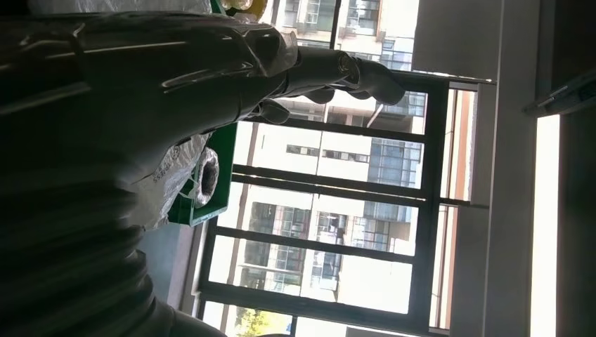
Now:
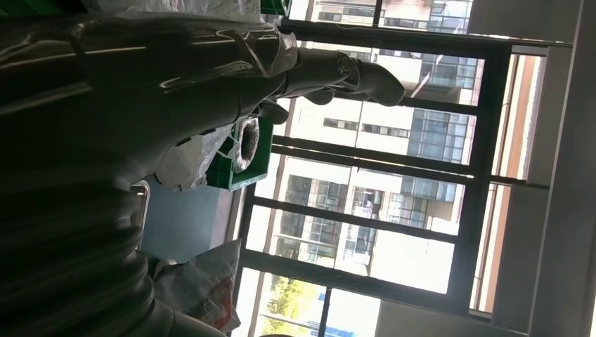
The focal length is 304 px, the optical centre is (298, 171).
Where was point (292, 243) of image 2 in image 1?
[257, 272]
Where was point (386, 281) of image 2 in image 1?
[351, 306]
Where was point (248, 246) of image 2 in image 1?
[211, 279]
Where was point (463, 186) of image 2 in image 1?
[417, 209]
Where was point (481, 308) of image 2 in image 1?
[442, 326]
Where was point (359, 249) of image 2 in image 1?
[326, 275]
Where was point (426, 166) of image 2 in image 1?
[383, 191]
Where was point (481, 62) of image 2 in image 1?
[426, 94]
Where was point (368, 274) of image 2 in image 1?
[336, 299]
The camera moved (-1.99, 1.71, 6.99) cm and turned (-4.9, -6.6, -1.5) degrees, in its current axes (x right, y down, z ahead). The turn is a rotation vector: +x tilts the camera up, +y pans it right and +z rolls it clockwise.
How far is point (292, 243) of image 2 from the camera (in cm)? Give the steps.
In image 1: (257, 272)
Lens distortion: small
Without the rotation = (257, 272) rotated by (4.9, 6.6, 1.5) degrees = (291, 242)
Parallax in x = 291 - 292 = -1 px, too small to triangulate
Depth by eye ≈ 278.2 cm
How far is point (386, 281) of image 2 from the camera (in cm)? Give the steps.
In image 1: (351, 306)
Lens distortion: small
Without the rotation = (351, 306) rotated by (4.9, 6.6, 1.5) degrees = (382, 281)
Parallax in x = 382 - 386 = -4 px, too small to triangulate
Depth by eye ≈ 253.7 cm
